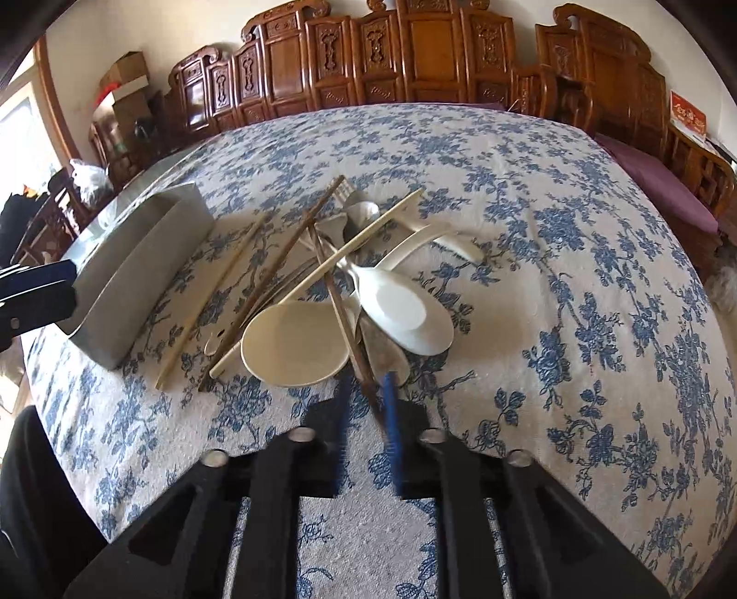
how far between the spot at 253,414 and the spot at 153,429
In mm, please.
83mm
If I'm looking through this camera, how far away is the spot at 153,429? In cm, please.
13.6cm
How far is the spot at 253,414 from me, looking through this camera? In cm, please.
13.9cm
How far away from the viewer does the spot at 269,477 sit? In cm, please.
5.9cm
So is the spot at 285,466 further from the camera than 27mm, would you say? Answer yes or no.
yes
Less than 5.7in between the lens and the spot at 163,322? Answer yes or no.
no
